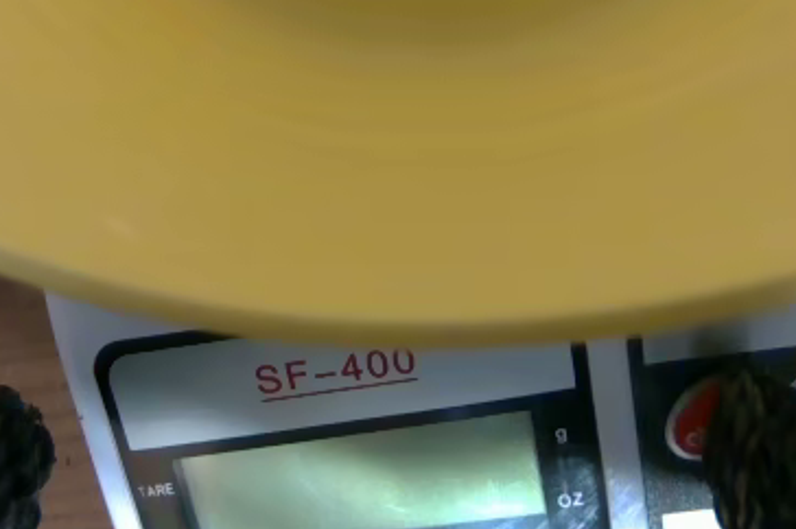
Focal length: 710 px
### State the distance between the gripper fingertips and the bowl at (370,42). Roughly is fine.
Distance is 2 inches.

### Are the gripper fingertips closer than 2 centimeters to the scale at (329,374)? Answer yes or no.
yes

